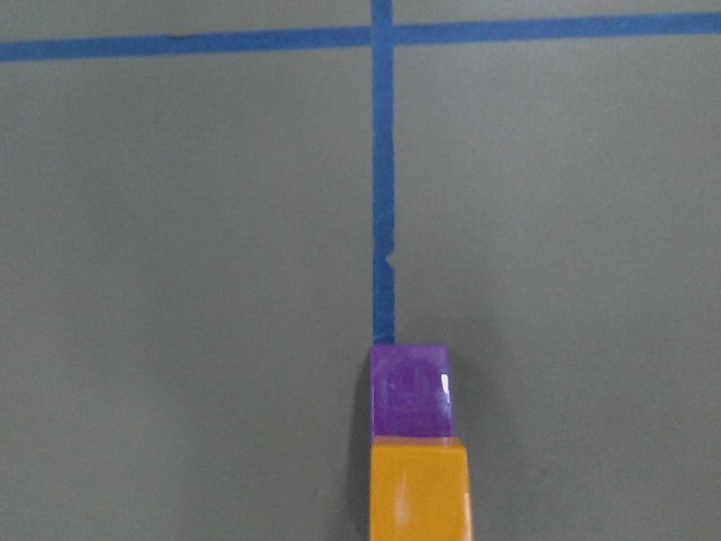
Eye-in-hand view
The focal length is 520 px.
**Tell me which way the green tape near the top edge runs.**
The tape is blue, not green; it runs across and down.

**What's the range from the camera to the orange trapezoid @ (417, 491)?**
159 millimeters

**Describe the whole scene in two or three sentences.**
A plain grey surface is marked with two strips of blue tape that cross near the top. At the bottom, a shiny purple block and an orange block are lined up at the lower end of the visible vertical strip. The rest of the surface is empty.

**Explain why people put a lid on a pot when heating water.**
A lid keeps heat in, so the water boils sooner.

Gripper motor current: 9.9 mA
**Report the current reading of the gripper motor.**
9.9 mA

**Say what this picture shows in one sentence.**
An orange block and a purple block sit at the bottom of a grey surface marked with crossing strips of blue tape.

